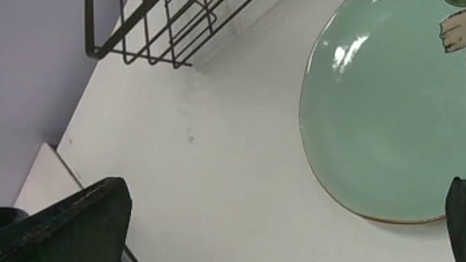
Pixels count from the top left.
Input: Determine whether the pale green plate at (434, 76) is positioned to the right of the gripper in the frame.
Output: yes
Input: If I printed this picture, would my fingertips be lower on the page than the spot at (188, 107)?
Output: Yes.
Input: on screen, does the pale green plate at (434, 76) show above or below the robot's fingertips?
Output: In the image, the pale green plate at (434, 76) is above the robot's fingertips.
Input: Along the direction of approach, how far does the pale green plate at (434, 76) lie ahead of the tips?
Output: Still 18.2 cm.
